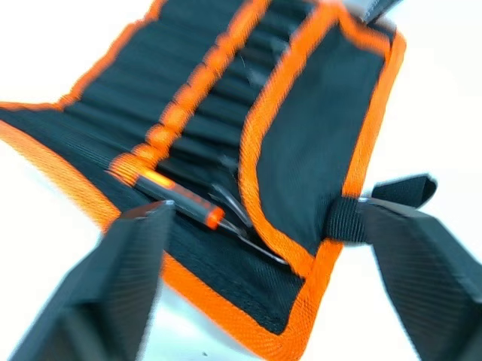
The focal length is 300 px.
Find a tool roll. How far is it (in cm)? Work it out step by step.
Pixel: (246, 104)
Endpoints: (68, 95), (347, 198)
Span in the image = sqrt((347 - 68)^2 + (198 - 95)^2) = 297 px
Real span: about 17.2 cm
Distance = focal length * real span / span in the image = 300 * 17.2 / 297 = 17.4 cm
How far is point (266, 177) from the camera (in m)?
0.154
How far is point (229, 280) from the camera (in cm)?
12.9
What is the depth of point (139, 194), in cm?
14.5
